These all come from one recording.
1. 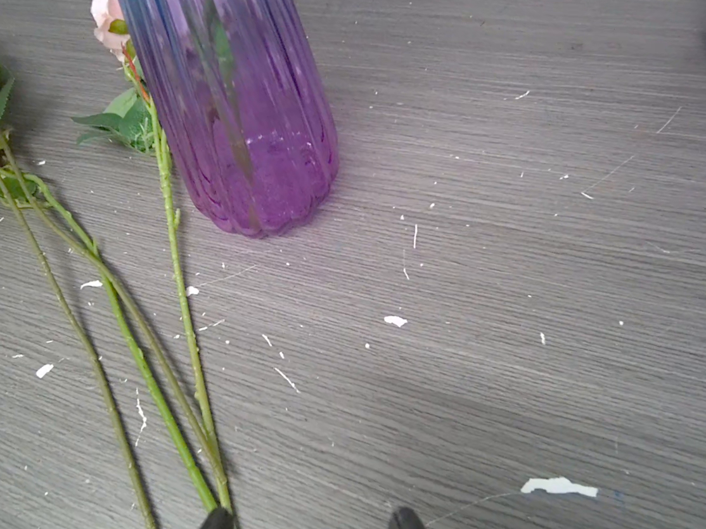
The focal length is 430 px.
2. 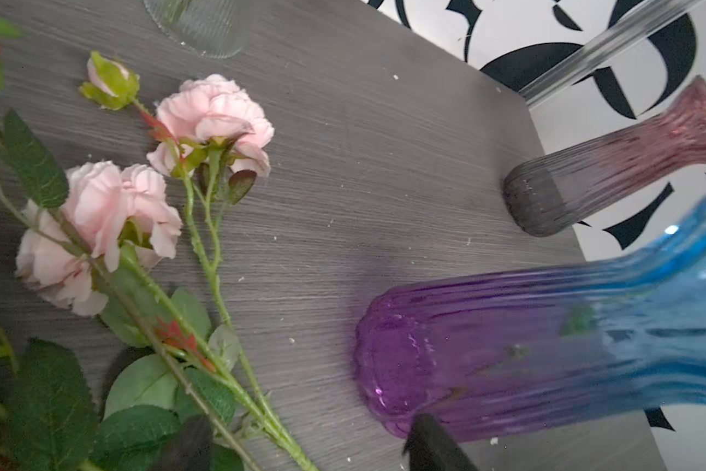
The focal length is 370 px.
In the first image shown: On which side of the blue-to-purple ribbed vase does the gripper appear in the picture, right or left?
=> right
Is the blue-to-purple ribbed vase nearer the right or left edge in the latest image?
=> right
